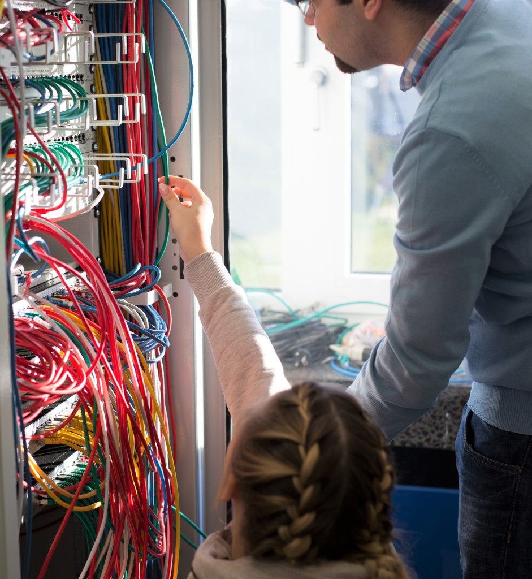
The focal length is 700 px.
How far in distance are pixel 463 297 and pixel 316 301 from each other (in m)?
1.26

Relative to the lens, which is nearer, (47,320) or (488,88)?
(488,88)

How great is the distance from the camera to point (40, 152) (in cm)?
122

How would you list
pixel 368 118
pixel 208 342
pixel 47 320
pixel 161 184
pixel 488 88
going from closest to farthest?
pixel 488 88, pixel 47 320, pixel 161 184, pixel 208 342, pixel 368 118

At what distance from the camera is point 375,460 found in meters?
0.90

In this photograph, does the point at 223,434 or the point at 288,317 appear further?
the point at 288,317

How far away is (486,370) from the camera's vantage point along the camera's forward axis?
4.17ft

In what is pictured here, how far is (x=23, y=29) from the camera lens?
1.15 metres

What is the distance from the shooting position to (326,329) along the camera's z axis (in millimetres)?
2361

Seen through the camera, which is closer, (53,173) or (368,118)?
(53,173)

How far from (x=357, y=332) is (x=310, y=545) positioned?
1.53m

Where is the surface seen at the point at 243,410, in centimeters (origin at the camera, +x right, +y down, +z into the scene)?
(-4, 20, 113)

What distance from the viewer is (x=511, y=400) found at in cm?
125

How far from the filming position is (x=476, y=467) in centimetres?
133

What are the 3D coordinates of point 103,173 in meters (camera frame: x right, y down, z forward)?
(-0.38, -0.27, 1.63)

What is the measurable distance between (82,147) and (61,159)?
0.83 ft

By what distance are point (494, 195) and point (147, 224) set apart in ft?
2.80

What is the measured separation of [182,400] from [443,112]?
1.08m

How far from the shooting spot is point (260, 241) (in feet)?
7.36

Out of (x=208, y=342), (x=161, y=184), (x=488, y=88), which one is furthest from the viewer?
(x=208, y=342)

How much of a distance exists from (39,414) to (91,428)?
21 cm

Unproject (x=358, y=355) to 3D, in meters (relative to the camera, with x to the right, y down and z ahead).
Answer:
(0.31, 0.22, 2.35)

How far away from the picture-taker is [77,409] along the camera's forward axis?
1411 mm
